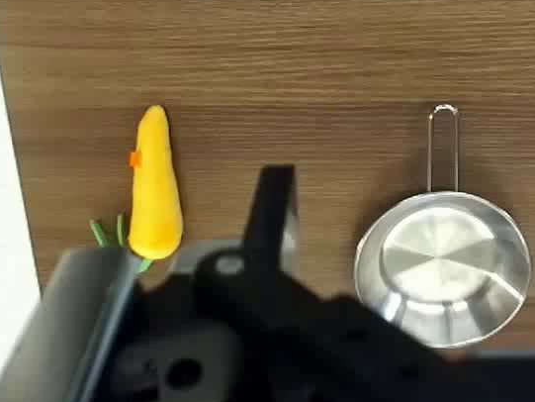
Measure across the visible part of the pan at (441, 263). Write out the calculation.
True size ≈ 11.8 cm
Edge pixels: (397, 202), (531, 275)
Size in pixels = √((531 − 397)² + (275 − 202)²) = 153 px
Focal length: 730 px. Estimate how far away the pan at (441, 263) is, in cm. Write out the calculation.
Distance from the camera = focal length × true size / size in pixels = 730 × 11.8 / 153 = 56.3 cm
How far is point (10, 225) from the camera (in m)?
1.373
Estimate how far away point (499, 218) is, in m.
0.547
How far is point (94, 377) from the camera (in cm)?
8.9
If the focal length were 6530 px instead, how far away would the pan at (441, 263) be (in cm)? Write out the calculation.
Distance from the camera = focal length × true size / size in pixels = 6530 × 11.8 / 153 = 503.6 cm
